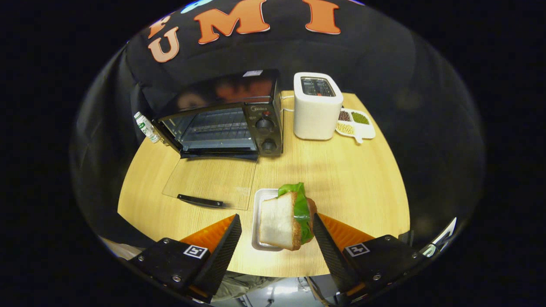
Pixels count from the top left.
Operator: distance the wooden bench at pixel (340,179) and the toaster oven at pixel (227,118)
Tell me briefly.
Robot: About 39.0 cm, straight-line.
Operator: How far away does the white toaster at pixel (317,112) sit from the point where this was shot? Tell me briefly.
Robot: The white toaster at pixel (317,112) sits about 31.0 cm away.
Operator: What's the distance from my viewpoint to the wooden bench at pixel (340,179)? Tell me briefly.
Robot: The depth is 31.8 cm.
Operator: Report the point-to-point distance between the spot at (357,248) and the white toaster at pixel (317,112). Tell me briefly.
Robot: My estimate is 31.4 cm.
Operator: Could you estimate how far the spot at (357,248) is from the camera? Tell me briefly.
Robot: Approximately 5.7 cm.
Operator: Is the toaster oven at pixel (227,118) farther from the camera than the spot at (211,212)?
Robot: Yes.
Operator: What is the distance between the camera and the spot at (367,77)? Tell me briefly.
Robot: Looks like 50.1 cm.
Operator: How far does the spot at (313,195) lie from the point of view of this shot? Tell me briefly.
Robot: 30.5 cm from the camera.
